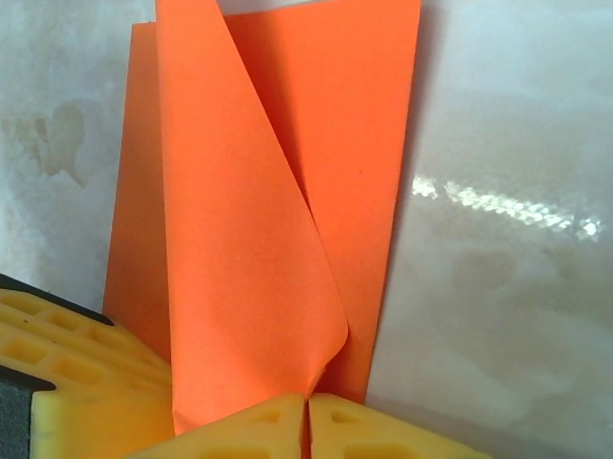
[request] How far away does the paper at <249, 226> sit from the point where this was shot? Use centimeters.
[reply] 9.1
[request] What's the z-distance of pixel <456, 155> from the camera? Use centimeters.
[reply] 7.4
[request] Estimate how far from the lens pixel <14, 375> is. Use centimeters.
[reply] 8.5
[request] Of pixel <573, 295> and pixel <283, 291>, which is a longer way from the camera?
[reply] pixel <283, 291>
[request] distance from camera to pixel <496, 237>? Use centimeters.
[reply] 7.0
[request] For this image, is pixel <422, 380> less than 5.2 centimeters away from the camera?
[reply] no
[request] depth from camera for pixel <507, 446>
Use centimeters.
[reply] 6.9
